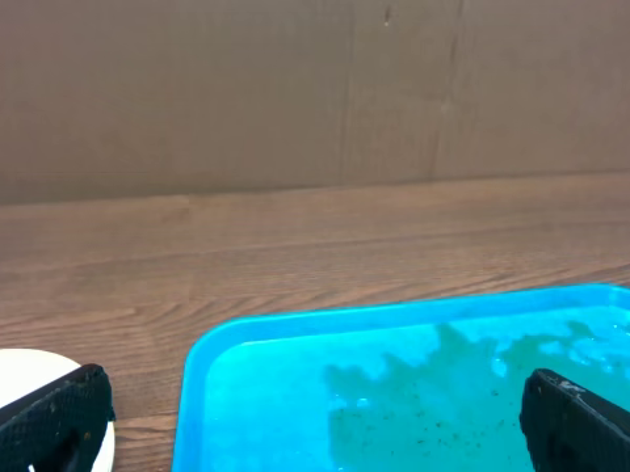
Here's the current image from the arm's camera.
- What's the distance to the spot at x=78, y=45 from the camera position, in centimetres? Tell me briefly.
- Maybe 50.2 cm.
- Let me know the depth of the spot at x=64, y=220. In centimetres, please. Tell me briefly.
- That's 53.4 cm.
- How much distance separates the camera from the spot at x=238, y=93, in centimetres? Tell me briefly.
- Approximately 55.4 cm.
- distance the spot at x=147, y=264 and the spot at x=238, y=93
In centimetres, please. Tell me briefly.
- 25.0 cm or so.
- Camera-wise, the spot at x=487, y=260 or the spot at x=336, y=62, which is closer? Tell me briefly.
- Going with the spot at x=487, y=260.
